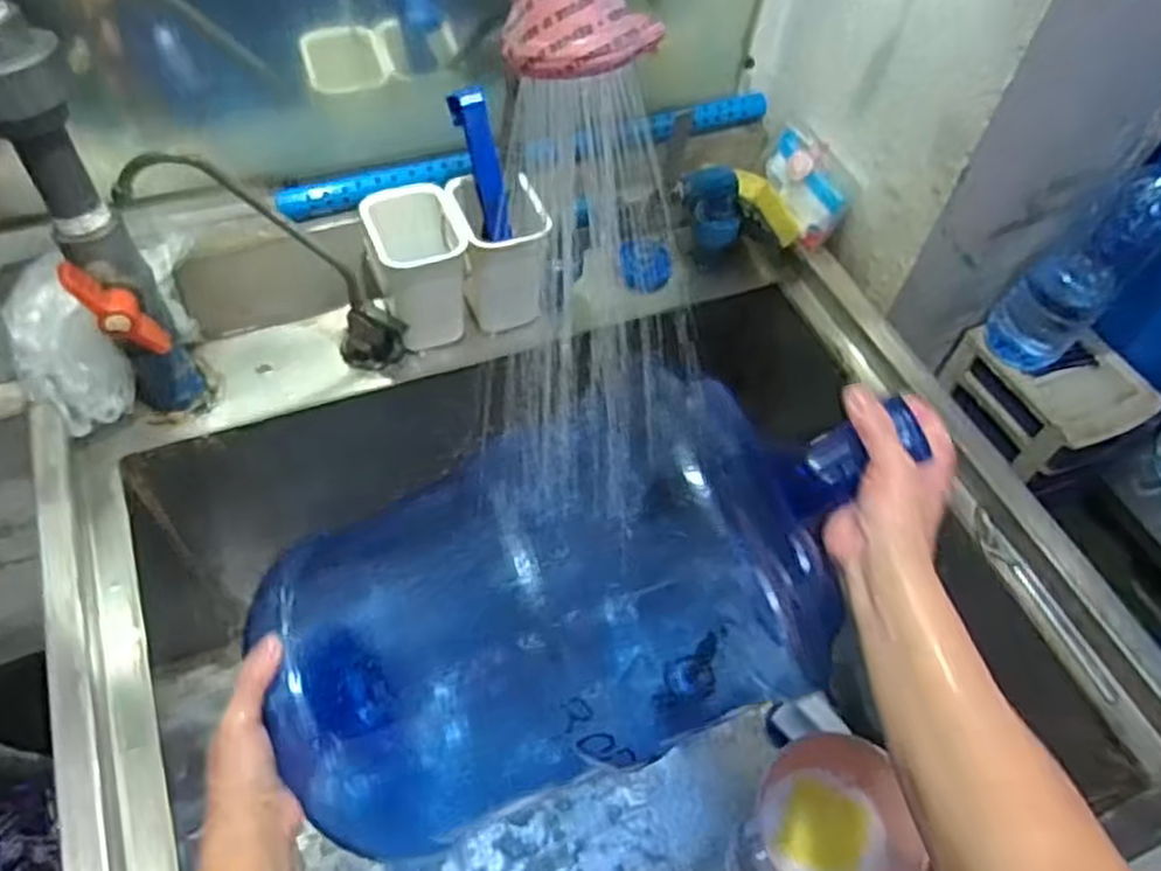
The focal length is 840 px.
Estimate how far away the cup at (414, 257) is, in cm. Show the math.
Edge pixels: (406, 185), (438, 347)
Real span ≈ 14.2 cm
Span in pixels = √((438 - 406)² + (347 - 185)²) = 165 px
Distance from the camera = focal length · real span / span in pixels = 840 · 14.2 / 165 = 72.3 cm
